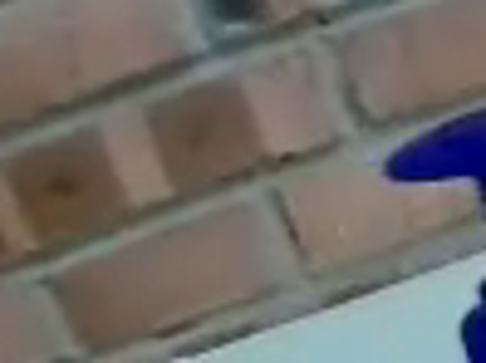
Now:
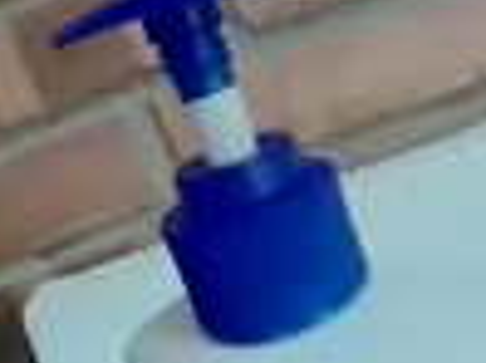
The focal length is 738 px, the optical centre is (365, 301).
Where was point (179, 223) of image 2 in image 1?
[476, 336]
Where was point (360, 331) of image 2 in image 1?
out of view
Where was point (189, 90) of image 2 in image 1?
out of view
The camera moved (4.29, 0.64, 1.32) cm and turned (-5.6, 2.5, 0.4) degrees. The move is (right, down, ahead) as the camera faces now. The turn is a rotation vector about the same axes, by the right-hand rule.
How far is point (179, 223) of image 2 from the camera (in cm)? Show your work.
Same point in image 1: (476, 336)
Lens distortion: small
Without the rotation = (476, 336) rotated by (5.6, -2.5, -0.4) degrees = (443, 263)
Parallax in x = 443 - 179 = 264 px
Pixels from centre = 443 - 365 = 78 px
Depth = (focal length · move right - pixels from centre · move ahead) / parallax = (738 · 4.29 - 78 · 1.32) / 264 = (3166.02 - 102.96) / 264 = 3063.06 / 264 = 11.6 cm
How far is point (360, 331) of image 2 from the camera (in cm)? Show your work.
Same point in image 1: out of view, so can't triangulate
Estimated depth ≈ 11.1 cm
